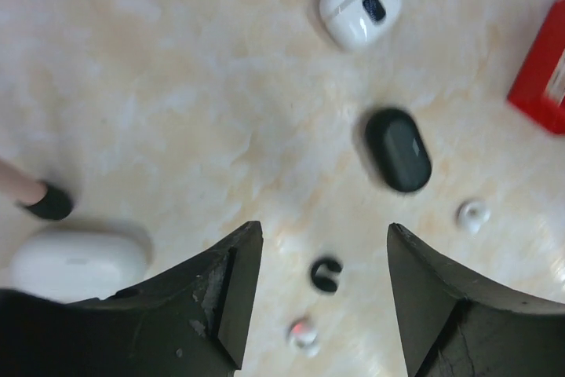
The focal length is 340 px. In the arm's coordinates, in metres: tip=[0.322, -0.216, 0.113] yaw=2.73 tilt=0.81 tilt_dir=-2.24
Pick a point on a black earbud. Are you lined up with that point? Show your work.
Black earbud: at (324, 278)
Where the gripper would land if lowered vertically: (286, 202)
Error right in the image ≈ 0.028 m
Error up in the image ≈ -0.057 m
Image right, in the arm's axes = (cos(yaw), sin(yaw)) = (cos(2.73), sin(2.73)) = (-0.916, 0.400)
Image up, in the arm's axes = (-sin(yaw), cos(yaw)) = (-0.400, -0.916)
Move = error right * image right + error up * image up = 0.028 * (-0.916, 0.400) + (-0.057) * (-0.400, -0.916) = (-0.003, 0.063) m
Target = tip + move = (0.322, -0.216) + (-0.003, 0.063) = (0.319, -0.153) m
Distance to move = sqrt((-0.003)^2 + 0.063^2) = 0.063 m
Lined up (within 0.02 m)? 0.063 >= 0.02, so no
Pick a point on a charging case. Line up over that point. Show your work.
Charging case: at (359, 20)
Where the gripper would land if lowered vertically: (286, 202)
Error right in the image ≈ 0.043 m
Error up in the image ≈ 0.120 m
Image right, in the arm's axes = (cos(yaw), sin(yaw)) = (cos(2.73), sin(2.73)) = (-0.916, 0.400)
Image up, in the arm's axes = (-sin(yaw), cos(yaw)) = (-0.400, -0.916)
Move = error right * image right + error up * image up = 0.043 * (-0.916, 0.400) + 0.120 * (-0.400, -0.916) = (-0.087, -0.093) m
Target = tip + move = (0.322, -0.216) + (-0.087, -0.093) = (0.235, -0.309) m
Distance to move = sqrt((-0.087)^2 + (-0.093)^2) = 0.127 m
Already lined up (within 0.02 m)? 0.127 >= 0.02, so no
